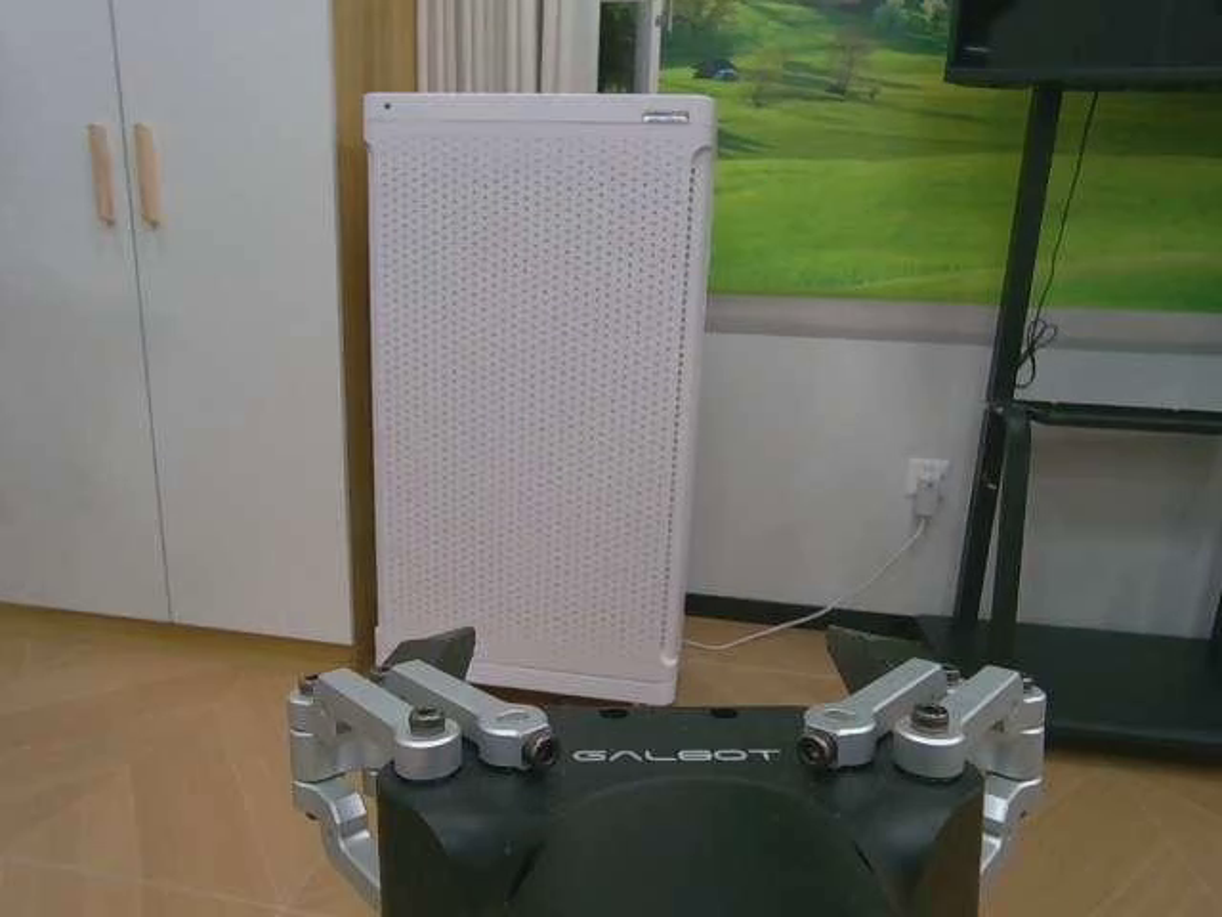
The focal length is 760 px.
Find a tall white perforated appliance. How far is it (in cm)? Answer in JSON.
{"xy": [541, 220], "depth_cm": 118.1}
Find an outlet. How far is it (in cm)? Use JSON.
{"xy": [923, 469], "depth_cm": 165.6}
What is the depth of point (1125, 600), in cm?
164.2
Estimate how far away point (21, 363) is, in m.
1.430
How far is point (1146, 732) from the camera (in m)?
1.259
